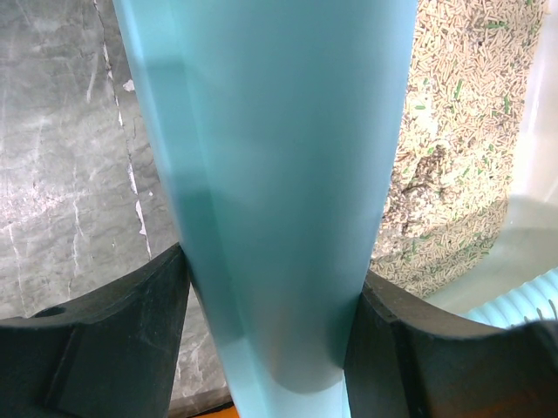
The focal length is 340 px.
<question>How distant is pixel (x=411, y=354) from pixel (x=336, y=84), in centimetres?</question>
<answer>5.8 cm.</answer>
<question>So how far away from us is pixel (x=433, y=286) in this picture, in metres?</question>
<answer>0.328 m.</answer>
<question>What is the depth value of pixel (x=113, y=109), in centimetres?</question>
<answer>18.2 cm.</answer>
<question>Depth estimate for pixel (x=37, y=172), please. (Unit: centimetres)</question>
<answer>17.9 cm.</answer>
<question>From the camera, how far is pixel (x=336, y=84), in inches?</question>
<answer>3.1 in.</answer>
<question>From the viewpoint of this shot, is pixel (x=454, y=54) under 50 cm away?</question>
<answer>Yep.</answer>
